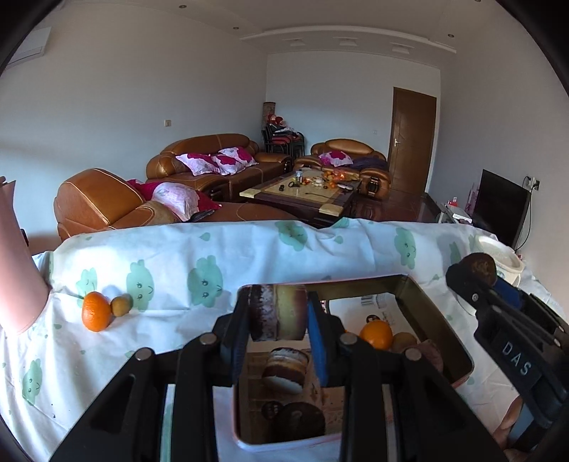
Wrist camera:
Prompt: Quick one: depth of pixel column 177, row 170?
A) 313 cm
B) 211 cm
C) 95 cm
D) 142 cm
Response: B) 211 cm

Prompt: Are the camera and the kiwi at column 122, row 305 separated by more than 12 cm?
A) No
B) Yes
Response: B) Yes

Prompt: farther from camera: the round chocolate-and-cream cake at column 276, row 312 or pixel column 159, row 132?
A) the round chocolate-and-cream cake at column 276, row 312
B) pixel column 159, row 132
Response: B) pixel column 159, row 132

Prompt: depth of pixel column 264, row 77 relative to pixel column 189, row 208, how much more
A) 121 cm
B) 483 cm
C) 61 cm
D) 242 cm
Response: D) 242 cm

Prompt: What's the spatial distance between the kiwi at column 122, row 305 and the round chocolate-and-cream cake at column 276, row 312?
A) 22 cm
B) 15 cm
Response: A) 22 cm

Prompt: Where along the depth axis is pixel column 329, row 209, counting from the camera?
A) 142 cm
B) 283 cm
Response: A) 142 cm

